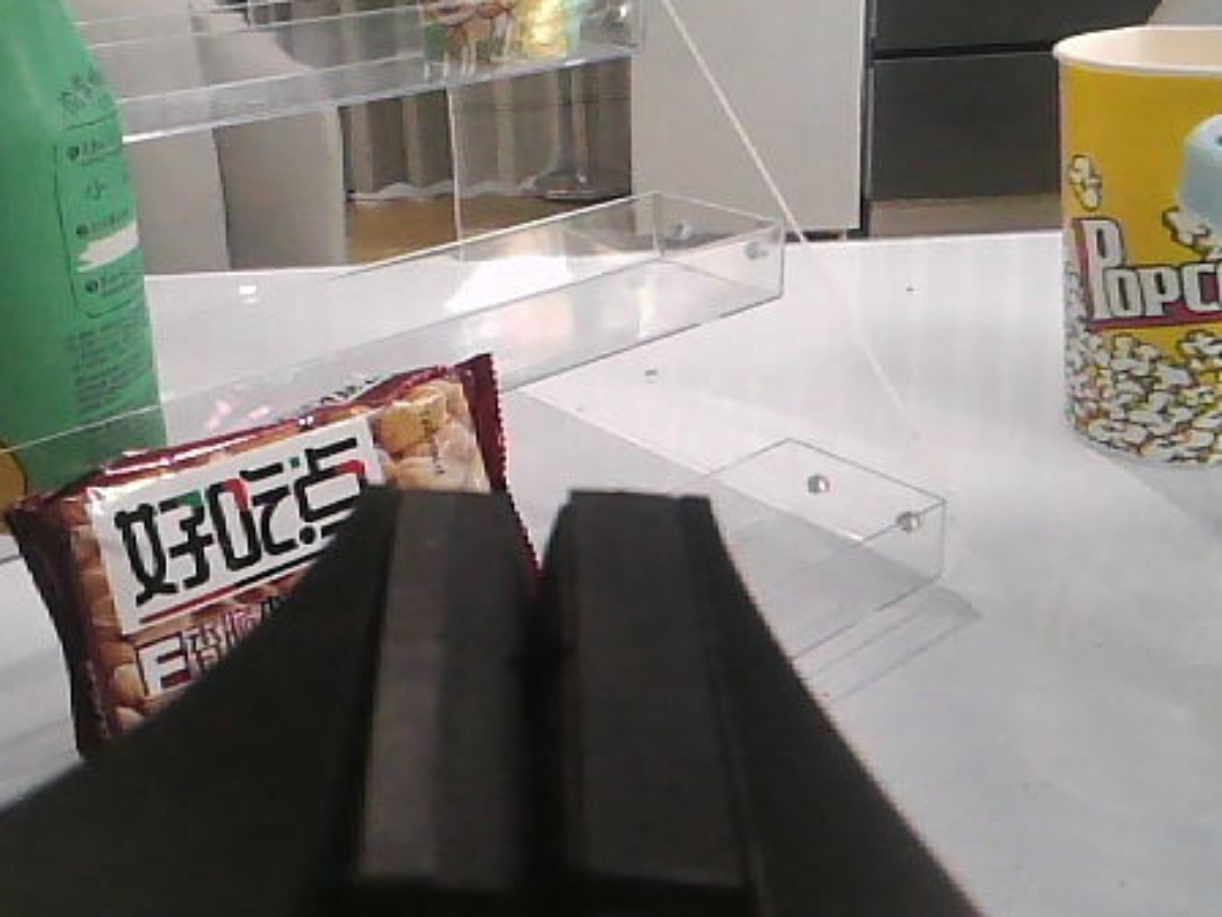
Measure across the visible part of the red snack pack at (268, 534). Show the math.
Physical span ≈ 13.5 cm
Endpoints: (55, 626), (503, 434)
Span in pixels = √((503 − 55)² + (626 − 434)²) = 487 px
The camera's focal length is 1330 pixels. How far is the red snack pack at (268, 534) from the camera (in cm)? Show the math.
Distance = focal length × physical span ÷ span in pixels = 1330 × 13.5 ÷ 487 = 36.9 cm
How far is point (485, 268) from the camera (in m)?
0.528
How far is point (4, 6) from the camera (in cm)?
34.0
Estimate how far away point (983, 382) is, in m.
0.685
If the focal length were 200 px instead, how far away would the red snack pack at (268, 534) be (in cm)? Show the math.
Distance = focal length × physical span ÷ span in pixels = 200 × 13.5 ÷ 487 = 5.5 cm
